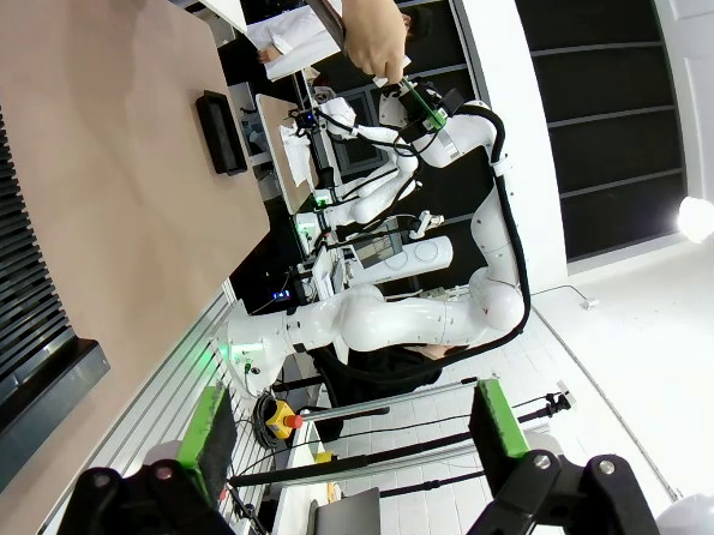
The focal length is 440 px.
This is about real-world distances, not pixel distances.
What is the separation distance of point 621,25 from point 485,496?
5162 mm

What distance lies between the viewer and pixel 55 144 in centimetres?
37.3

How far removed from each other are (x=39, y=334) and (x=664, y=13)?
6181 mm

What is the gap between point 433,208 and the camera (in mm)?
4935

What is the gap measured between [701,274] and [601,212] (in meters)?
1.49

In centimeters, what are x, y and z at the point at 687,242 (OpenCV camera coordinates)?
(446.8, -34.1, 469.5)

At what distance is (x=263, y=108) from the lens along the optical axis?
6.196 ft

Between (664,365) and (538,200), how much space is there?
2.30m

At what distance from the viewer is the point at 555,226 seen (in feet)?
15.25

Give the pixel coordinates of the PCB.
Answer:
(419,102)

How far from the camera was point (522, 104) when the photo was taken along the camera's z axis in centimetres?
420.7

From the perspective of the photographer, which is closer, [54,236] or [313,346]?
[54,236]

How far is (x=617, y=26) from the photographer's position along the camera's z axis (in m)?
3.94

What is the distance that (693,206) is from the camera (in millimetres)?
2355

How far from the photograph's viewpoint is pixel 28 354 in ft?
0.87

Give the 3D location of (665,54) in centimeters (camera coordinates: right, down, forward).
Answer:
(387.5, -268.4, 400.7)

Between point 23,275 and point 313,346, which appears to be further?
point 313,346

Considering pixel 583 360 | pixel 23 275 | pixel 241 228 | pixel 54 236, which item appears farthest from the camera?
pixel 583 360
